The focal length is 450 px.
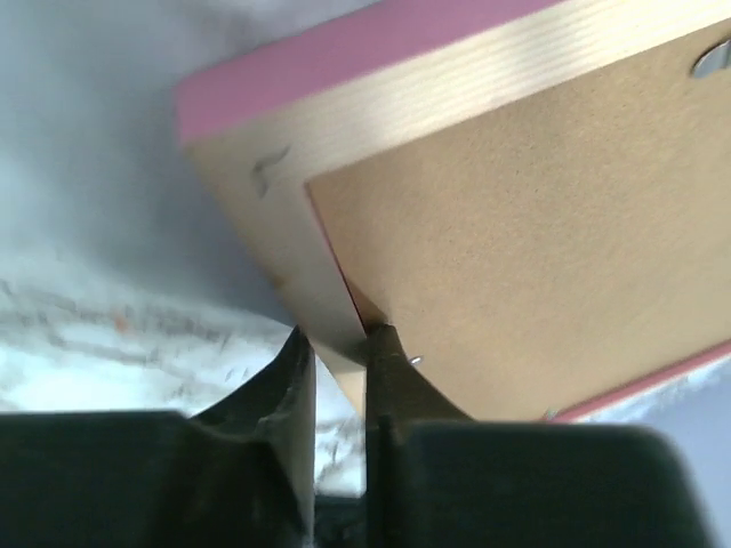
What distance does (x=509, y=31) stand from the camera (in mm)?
73

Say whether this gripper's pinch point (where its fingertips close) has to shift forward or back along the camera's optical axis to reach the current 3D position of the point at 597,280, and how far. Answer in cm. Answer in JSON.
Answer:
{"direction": "forward", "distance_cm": 3.4}

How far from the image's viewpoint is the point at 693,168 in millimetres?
142

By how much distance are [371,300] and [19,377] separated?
10.6 centimetres

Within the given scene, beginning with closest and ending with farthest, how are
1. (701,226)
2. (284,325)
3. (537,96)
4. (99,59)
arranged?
(99,59)
(537,96)
(284,325)
(701,226)

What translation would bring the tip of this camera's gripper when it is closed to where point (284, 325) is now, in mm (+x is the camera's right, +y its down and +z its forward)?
(-22, -3, 2)

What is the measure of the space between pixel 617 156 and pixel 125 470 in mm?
138

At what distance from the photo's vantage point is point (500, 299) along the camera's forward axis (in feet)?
0.559

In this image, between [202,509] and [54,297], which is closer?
[202,509]

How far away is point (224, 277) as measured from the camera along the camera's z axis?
4.89 inches

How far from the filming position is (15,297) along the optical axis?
106 millimetres

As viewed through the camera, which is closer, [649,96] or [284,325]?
[649,96]

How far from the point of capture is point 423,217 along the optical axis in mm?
122

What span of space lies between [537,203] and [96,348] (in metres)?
0.136

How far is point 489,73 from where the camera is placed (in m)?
0.080

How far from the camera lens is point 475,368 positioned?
0.214m

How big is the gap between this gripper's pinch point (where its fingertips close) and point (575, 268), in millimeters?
90

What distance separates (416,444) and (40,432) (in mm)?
28

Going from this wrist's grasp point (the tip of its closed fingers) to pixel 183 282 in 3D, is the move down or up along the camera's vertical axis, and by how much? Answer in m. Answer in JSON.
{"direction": "up", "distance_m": 0.018}

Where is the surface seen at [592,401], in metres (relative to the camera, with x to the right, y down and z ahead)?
(0.172, 0.094, 0.341)

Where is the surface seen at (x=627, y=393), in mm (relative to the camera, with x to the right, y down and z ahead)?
(198, 87, 339)

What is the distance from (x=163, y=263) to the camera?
113mm

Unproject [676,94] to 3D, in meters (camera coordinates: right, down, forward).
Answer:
(0.078, -0.047, 0.112)

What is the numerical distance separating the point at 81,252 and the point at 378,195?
71 mm

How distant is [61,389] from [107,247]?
0.065 meters

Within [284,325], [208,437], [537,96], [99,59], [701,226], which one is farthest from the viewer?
[701,226]

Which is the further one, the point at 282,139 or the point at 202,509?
the point at 282,139
